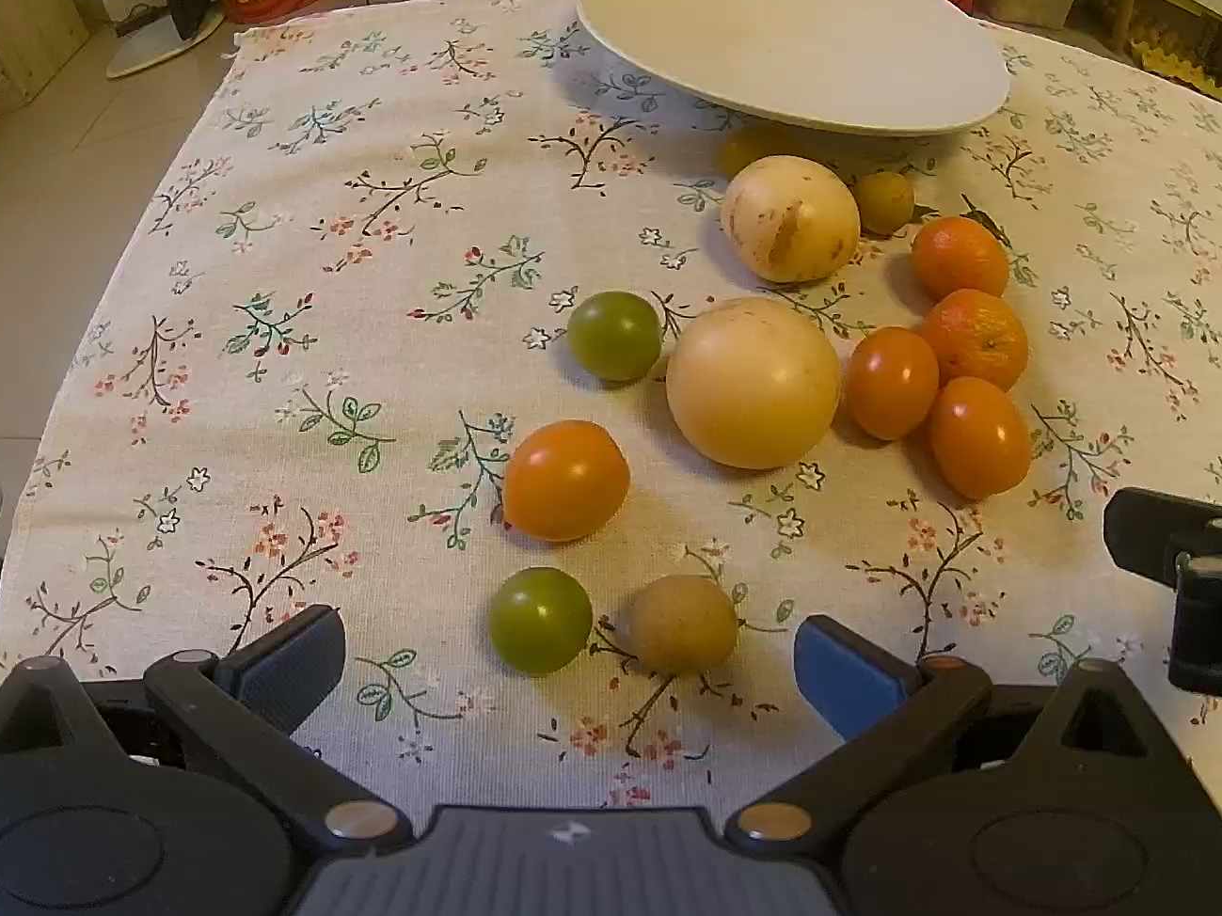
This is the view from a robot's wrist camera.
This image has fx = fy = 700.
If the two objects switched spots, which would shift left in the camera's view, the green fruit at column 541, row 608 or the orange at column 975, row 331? The orange
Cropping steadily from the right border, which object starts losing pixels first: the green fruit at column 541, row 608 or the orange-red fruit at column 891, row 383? The orange-red fruit
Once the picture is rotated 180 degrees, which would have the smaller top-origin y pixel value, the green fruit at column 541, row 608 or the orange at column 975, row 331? The green fruit
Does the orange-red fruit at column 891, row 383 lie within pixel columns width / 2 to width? Yes
